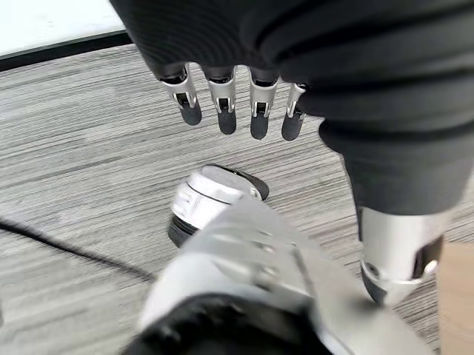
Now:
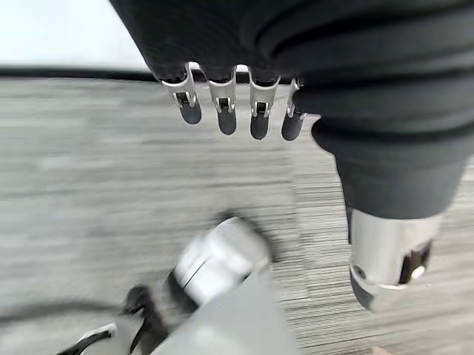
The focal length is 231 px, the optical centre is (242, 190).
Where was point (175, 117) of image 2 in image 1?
hidden
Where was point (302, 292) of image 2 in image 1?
hidden
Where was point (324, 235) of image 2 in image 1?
hidden
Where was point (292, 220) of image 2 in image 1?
hidden
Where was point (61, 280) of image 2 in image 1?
[144, 224]
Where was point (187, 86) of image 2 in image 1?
on the gripper
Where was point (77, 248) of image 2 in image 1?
[150, 195]
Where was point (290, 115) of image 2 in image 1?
on the gripper
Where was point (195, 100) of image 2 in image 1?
on the gripper
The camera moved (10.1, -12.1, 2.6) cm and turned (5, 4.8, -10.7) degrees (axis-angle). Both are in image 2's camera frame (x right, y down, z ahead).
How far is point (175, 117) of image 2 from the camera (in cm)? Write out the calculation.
Match in image 1: hidden, so can't triangulate
Depth ≈ 67.3 cm
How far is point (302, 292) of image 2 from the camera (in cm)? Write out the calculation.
Match in image 1: hidden, so can't triangulate
Depth ≈ 63.6 cm
